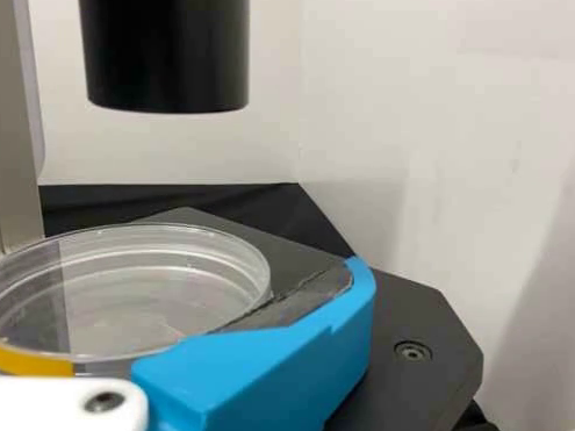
Query: is the spot at pixel (448,191) further away than 200 mm from cam
Reply YES or NO.
Result: YES
Query: From this vantage point, how far off is the spot at pixel (274,16)? Use millimeters.
Result: 799 mm
Query: Which sits further from the lens, the spot at pixel (553,133) or the spot at pixel (440,338)?
Result: The spot at pixel (553,133)
Query: Depth estimate for the spot at pixel (0,65), please. Use millimeters.
Result: 235 mm
Query: Estimate the true distance between the spot at pixel (274,16) and the spot at pixel (448,191). Use millimeters.
Result: 454 mm
Query: Depth reading at the spot at pixel (429,156)? Use millimeters.
Result: 510 mm
Query: What is the depth value of the spot at pixel (439,162)? Use millimeters.
Result: 495 mm
